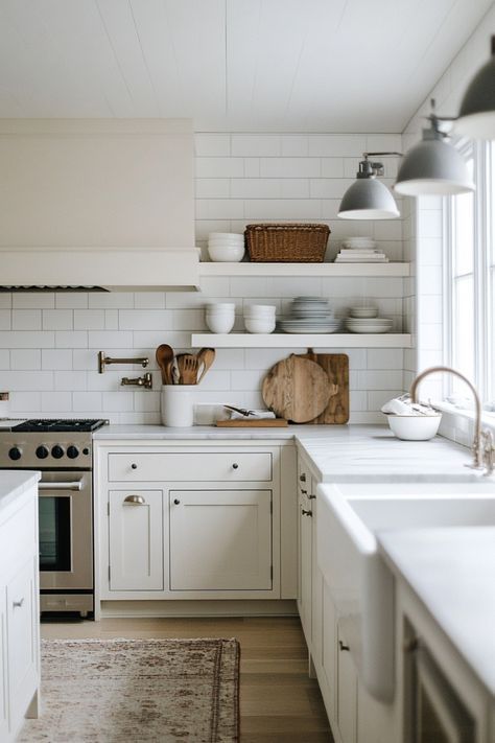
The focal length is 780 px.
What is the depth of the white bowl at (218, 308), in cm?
433.6
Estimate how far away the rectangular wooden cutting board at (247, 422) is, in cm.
430.1
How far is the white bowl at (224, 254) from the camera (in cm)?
432.8
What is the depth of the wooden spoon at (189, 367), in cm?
440.6
